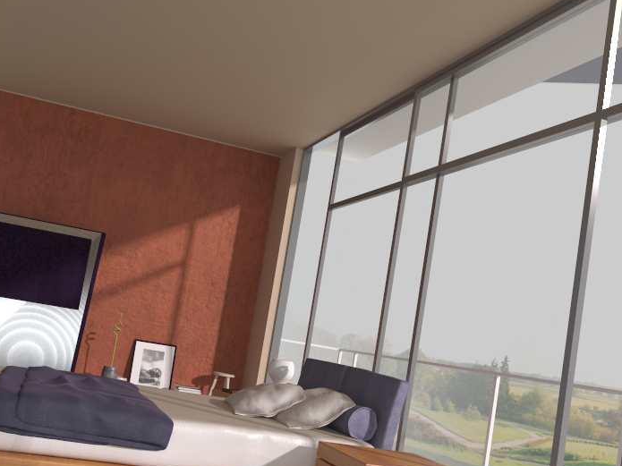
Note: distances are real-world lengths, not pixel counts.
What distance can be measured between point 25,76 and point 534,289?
62.8 ft

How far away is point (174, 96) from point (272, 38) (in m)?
2.08

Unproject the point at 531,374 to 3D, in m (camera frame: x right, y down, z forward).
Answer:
(6.52, 4.19, 23.54)

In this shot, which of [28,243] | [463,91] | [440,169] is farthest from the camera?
[28,243]

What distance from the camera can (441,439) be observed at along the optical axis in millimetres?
24030

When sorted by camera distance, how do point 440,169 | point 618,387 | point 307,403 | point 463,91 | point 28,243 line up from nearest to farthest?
point 307,403
point 440,169
point 463,91
point 28,243
point 618,387

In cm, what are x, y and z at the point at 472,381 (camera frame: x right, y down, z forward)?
(492, 451, 2406)

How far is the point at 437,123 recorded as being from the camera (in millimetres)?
7072

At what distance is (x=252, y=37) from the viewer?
575cm

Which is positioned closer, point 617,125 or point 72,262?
point 72,262

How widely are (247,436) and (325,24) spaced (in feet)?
9.09

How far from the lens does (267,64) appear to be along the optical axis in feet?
20.6

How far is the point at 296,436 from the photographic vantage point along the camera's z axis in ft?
13.7

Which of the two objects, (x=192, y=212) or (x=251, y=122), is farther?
(x=192, y=212)

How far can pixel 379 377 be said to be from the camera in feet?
15.6

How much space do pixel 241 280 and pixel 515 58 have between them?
448cm

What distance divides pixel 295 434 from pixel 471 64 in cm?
277

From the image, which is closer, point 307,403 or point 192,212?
point 307,403

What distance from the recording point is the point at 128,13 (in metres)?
5.69

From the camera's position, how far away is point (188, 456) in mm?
3974

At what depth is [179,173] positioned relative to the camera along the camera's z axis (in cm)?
881

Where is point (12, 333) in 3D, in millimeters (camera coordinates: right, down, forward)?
(-2922, 979, 7661)

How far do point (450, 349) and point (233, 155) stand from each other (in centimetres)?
1690
